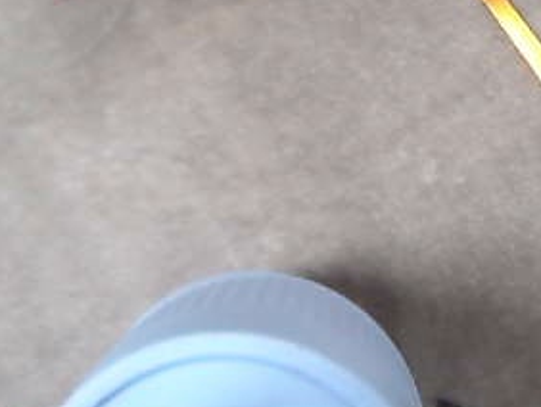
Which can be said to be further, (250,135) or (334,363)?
(250,135)

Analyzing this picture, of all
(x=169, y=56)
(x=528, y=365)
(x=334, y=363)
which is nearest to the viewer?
(x=334, y=363)

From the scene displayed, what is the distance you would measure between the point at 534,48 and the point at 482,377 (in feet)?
0.324

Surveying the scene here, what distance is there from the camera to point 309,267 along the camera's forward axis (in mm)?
263

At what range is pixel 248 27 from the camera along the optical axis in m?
0.274

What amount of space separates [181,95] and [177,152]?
0.018 m

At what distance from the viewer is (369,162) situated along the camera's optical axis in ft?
0.870

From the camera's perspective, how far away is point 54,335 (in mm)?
267

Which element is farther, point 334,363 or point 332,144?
point 332,144

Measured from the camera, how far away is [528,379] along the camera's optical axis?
253 millimetres

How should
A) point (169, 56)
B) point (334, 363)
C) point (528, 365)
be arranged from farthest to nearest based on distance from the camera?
point (169, 56), point (528, 365), point (334, 363)

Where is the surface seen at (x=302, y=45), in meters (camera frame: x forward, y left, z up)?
(0.272, -0.010, 0.049)

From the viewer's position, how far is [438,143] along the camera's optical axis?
264mm

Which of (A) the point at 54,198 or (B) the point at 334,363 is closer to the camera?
(B) the point at 334,363

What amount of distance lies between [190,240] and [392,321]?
6.6cm

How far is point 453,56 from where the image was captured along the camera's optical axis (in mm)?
267

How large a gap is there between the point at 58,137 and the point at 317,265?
93mm

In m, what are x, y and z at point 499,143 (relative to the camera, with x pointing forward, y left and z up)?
(0.262, -0.068, 0.018)

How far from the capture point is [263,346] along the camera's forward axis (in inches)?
4.10

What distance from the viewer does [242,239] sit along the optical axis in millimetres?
266

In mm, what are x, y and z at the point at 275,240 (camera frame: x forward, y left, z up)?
(265, -1, -12)

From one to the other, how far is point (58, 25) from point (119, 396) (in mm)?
199
